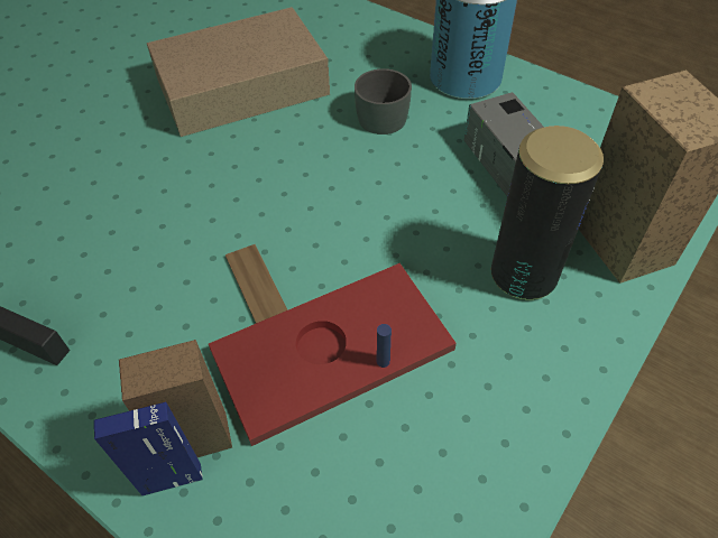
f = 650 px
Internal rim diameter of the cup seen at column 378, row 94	5 centimeters
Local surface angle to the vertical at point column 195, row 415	0 degrees
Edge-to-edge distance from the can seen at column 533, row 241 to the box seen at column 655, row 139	4 centimeters
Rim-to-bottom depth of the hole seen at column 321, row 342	1 centimeter
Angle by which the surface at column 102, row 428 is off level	1 degree
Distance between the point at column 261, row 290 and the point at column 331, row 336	7 centimeters
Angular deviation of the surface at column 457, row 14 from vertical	0 degrees
